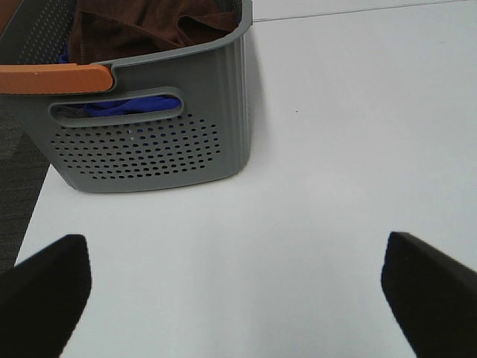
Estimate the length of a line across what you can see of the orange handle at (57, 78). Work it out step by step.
Actual size ~ 2.4 cm
Opposite edges: (57, 64), (57, 94)
Size in the image = 94 - 64 = 30 px
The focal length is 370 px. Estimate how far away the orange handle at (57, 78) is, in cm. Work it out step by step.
Depth = focal length * actual size / size in the image = 370 * 2.4 / 30 = 29.6 cm
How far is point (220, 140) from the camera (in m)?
0.390
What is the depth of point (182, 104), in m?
0.333
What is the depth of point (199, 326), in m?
0.344
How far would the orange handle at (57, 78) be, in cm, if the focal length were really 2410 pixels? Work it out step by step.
Depth = focal length * actual size / size in the image = 2410 * 2.4 / 30 = 192.8 cm
